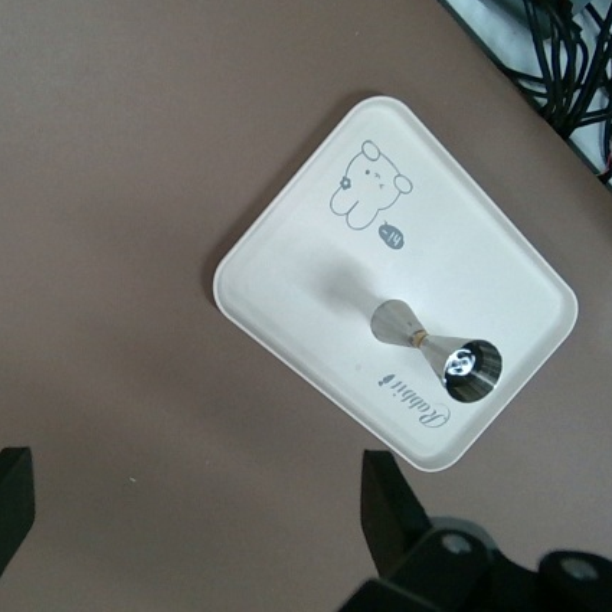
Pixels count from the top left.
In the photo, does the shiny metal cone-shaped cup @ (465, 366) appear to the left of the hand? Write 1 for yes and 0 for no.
0

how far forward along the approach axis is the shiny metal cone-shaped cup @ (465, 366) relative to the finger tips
Roughly 21.8 cm

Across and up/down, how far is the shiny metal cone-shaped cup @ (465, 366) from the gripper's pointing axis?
17.1 cm right, then 2.2 cm down

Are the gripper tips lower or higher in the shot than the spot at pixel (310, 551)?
Higher

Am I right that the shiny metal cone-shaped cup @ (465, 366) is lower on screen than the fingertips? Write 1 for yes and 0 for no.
0

